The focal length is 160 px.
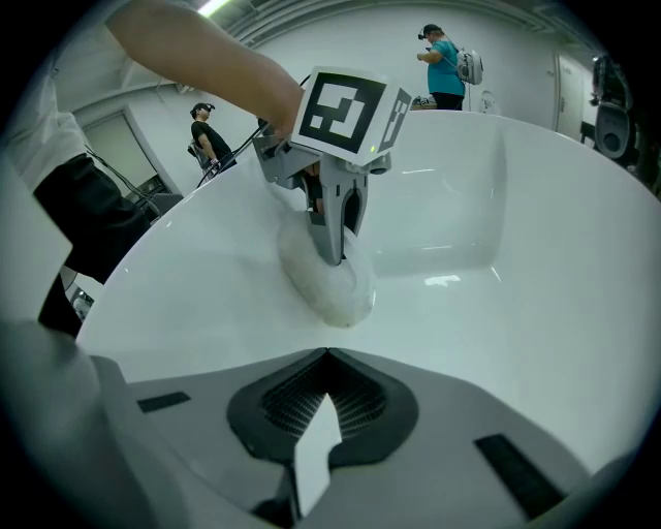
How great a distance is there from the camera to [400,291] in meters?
0.45

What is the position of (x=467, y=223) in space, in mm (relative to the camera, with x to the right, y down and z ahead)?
(450, -152, 407)

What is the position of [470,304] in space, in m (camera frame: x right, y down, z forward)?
(0.397, 0.098, 0.352)

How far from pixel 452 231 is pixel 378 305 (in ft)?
1.16

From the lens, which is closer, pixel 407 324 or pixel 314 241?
pixel 314 241

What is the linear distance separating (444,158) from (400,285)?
1.369ft

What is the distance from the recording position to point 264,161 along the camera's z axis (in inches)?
6.17

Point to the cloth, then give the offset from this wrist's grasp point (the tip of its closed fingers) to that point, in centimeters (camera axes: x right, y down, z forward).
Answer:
(331,278), offset (0.8, -4.2, 9.2)

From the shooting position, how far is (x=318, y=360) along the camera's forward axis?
9.5 cm

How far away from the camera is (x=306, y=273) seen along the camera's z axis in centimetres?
19.7

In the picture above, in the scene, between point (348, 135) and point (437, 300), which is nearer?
point (348, 135)

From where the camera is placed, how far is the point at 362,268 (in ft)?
0.65

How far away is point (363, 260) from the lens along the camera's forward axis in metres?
0.20

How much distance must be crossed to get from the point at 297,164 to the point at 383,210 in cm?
42.4

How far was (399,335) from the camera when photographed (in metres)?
0.38

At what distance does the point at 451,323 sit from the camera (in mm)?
345

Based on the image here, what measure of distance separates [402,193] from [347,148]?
435 millimetres
